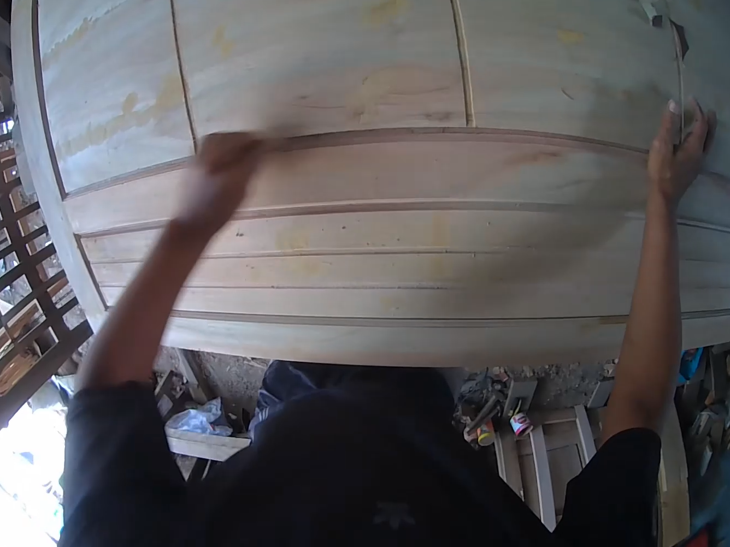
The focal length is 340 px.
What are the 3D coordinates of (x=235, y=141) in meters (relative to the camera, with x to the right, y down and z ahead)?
(-0.133, -0.142, 0.318)

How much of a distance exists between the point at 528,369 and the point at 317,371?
4.640 ft

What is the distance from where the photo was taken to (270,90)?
1.092 feet

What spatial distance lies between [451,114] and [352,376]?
391 millimetres

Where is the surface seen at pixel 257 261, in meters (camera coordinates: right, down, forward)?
(-0.150, -0.017, 0.452)

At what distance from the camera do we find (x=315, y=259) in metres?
0.440

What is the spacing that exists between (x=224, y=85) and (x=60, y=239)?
51.2 centimetres

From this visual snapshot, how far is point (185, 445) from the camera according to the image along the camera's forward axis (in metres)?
1.388

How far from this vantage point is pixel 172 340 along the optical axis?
0.540 m

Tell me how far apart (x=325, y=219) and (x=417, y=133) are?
6.04 inches

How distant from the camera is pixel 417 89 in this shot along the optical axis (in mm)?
319

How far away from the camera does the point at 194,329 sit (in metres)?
0.521

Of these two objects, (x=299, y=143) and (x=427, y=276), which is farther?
(x=427, y=276)

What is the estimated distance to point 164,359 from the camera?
6.075 feet

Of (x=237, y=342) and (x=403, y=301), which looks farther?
(x=237, y=342)

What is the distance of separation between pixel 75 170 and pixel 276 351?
48.1 cm

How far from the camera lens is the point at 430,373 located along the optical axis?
541mm

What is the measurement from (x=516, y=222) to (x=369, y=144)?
19.7cm

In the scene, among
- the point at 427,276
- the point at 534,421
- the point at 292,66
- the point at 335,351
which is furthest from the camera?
the point at 534,421

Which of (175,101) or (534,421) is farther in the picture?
(534,421)

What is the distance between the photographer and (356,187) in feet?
1.245

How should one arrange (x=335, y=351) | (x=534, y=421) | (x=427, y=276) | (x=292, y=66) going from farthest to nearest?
(x=534, y=421) → (x=335, y=351) → (x=427, y=276) → (x=292, y=66)

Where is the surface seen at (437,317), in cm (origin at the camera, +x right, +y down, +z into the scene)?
(10.3, 6.1, 46.4)
